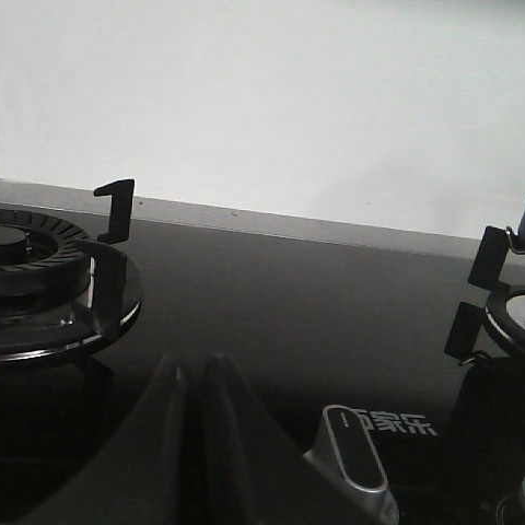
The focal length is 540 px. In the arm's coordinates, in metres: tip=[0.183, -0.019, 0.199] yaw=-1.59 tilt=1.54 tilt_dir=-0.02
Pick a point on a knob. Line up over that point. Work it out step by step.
Knob: pixel (353, 465)
Going straight down, the gripper lands: below the image
Error right in the image ≈ 0.059 m
Error up in the image ≈ 0.041 m
Image right, in the arm's axes = (cos(yaw), sin(yaw)) = (cos(-1.59), sin(-1.59)) = (-0.019, -1.000)
Image up, in the arm's axes = (-sin(yaw), cos(yaw)) = (1.000, -0.019)
Move = error right * image right + error up * image up = 0.059 * (-0.019, -1.000) + 0.041 * (1.000, -0.019) = (0.040, -0.060) m
Goal = tip + move = (0.183, -0.019) + (0.040, -0.060) = (0.223, -0.079) m
Distance to move = sqrt(0.040^2 + (-0.060)^2) = 0.072 m
Lined up before moving (within 0.02 m)? 0.072 >= 0.02, so no
